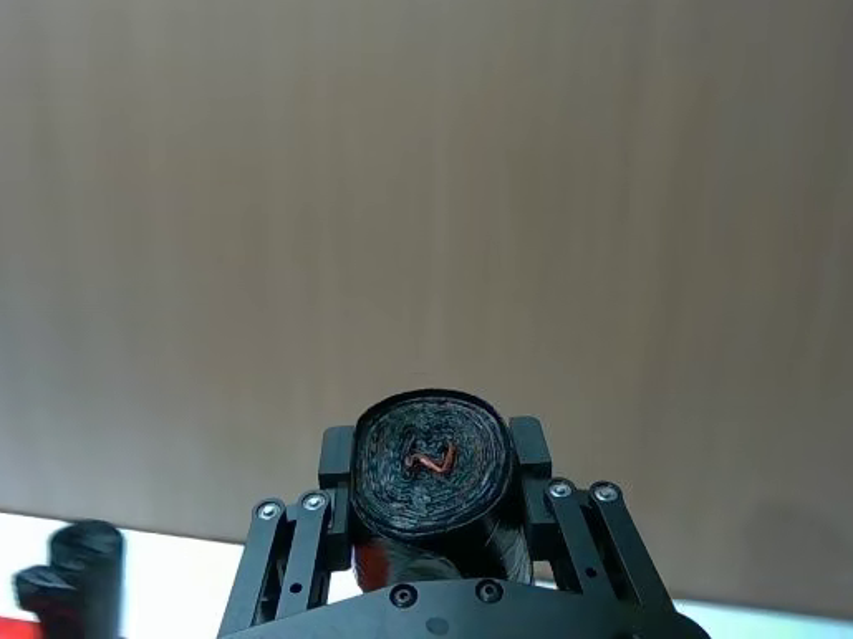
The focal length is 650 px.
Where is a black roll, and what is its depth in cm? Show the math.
Pixel: (433, 466)
Edge pixels: (352, 492), (514, 484)
Size in the image = √((514 − 352)² + (492 − 484)²) = 162 px
Real size ≈ 3.5 cm
Depth = focal length × real size ÷ size in the image = 650 × 3.5 ÷ 162 = 14.0 cm
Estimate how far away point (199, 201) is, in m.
0.479
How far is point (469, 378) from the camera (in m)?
0.489
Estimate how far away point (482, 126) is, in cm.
43.0
